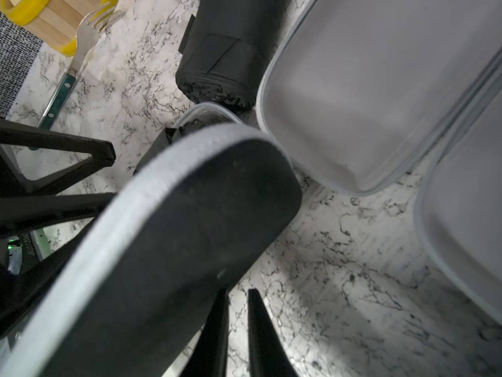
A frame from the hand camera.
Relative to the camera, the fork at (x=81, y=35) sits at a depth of 0.283 metres.
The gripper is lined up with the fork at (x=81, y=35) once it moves 0.213 metres left and 0.126 metres up.
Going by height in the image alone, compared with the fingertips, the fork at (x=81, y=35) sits higher.
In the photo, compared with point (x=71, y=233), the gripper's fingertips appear lower.
